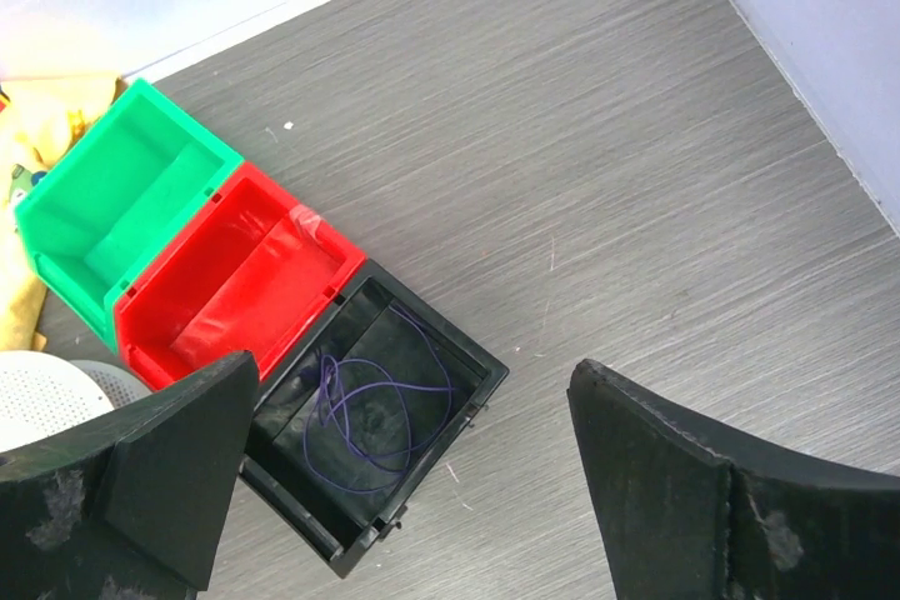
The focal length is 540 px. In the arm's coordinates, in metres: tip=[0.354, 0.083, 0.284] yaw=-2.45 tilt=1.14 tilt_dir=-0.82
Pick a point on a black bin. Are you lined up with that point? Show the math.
Black bin: pixel (485, 371)
Going straight down, the gripper lands at: (458, 417)
Error right in the image ≈ 0.017 m
Error up in the image ≈ 0.029 m
Image right, in the arm's axes = (cos(yaw), sin(yaw)) = (cos(-2.45), sin(-2.45)) = (-0.770, -0.638)
Image up, in the arm's axes = (-sin(yaw), cos(yaw)) = (0.638, -0.770)
Move = error right · image right + error up · image up = 0.017 · (-0.770, -0.638) + 0.029 · (0.638, -0.770) = (0.005, -0.033) m
Target = tip + move = (0.354, 0.083) + (0.005, -0.033) = (0.359, 0.050) m
Length of the move = √(0.005² + (-0.033)²) = 0.033 m
Lined up (within 0.02 m)? 0.033 ≥ 0.02, so no
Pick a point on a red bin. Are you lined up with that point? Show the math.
Red bin: pixel (249, 281)
Going straight down, the gripper lands at: (458, 417)
Error right in the image ≈ -0.177 m
Error up in the image ≈ 0.118 m
Image right, in the arm's axes = (cos(yaw), sin(yaw)) = (cos(-2.45), sin(-2.45)) = (-0.770, -0.638)
Image up, in the arm's axes = (-sin(yaw), cos(yaw)) = (0.638, -0.770)
Move = error right · image right + error up · image up = -0.177 · (-0.770, -0.638) + 0.118 · (0.638, -0.770) = (0.212, 0.022) m
Target = tip + move = (0.354, 0.083) + (0.212, 0.022) = (0.566, 0.105) m
Length of the move = √(0.212² + 0.022²) = 0.213 m
Lined up (within 0.02 m)? 0.213 ≥ 0.02, so no
